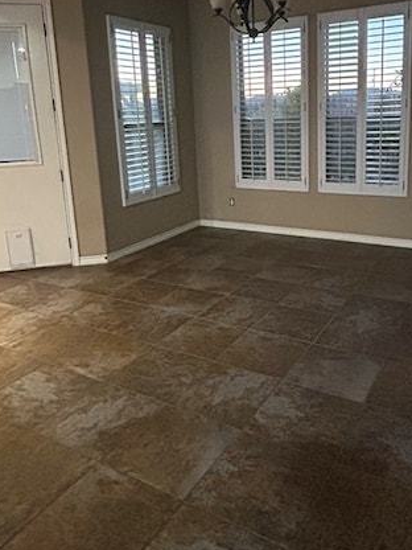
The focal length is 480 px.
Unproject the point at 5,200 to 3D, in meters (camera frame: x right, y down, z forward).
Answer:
(-1.81, -0.72, 4.53)

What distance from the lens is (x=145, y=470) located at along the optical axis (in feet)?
7.16

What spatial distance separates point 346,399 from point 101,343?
1605 millimetres

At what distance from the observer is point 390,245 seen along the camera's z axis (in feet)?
15.7

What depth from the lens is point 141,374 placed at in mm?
2876

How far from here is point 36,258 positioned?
4.78 m

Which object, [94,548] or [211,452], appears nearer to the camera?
[94,548]

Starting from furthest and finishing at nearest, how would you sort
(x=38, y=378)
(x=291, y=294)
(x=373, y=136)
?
1. (x=373, y=136)
2. (x=291, y=294)
3. (x=38, y=378)

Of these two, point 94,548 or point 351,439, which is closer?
point 94,548

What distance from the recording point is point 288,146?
5.10 metres

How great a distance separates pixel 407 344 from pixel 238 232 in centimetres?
303

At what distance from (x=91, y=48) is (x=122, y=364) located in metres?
2.92

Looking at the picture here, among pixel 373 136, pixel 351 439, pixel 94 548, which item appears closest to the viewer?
pixel 94 548

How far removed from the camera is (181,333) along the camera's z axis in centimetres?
332

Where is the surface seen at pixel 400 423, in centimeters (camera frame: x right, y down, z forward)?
(92, 68, 230)

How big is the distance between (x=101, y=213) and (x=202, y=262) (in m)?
1.09

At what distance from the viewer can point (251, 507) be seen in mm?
1948

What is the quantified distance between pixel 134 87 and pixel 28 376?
3.09m

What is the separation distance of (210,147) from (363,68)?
6.61ft

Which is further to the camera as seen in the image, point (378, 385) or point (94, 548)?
point (378, 385)

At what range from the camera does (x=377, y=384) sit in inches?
102

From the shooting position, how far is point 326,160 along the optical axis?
16.1 feet

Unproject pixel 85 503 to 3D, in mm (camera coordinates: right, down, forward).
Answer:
(-451, 853, 2047)
